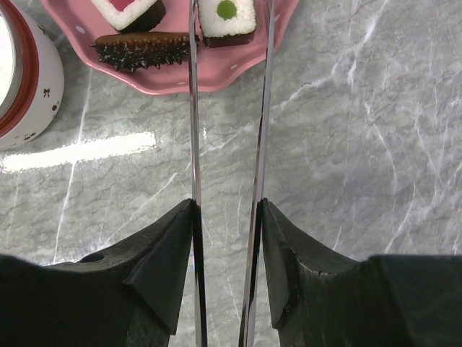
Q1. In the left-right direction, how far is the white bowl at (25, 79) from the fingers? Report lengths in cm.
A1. left: 13.2

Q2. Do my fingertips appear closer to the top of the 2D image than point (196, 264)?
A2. yes

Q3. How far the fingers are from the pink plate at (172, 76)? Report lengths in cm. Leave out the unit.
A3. 13.0

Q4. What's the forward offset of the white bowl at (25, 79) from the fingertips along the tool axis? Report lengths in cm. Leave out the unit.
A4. 8.0

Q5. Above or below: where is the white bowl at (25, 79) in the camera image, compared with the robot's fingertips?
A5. above

